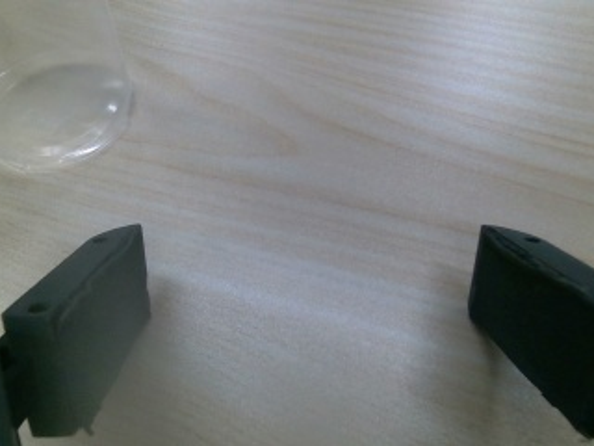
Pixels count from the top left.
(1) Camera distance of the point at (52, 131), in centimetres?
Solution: Around 11.7 centimetres.
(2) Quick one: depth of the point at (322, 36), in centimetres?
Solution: Around 15.7 centimetres.
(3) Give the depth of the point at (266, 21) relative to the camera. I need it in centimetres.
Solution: Around 16.0 centimetres.
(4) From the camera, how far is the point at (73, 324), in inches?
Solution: Around 2.4 inches.
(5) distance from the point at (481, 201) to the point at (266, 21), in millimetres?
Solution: Around 107 millimetres.
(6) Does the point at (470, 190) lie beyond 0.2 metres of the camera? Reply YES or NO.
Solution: NO.
